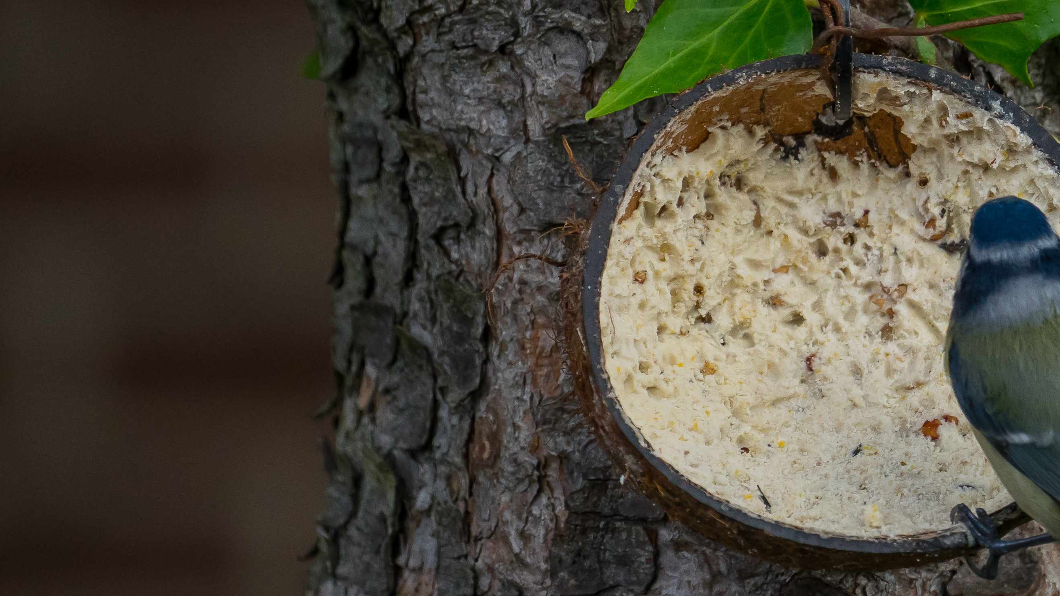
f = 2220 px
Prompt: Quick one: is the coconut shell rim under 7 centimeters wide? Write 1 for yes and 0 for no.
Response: 0

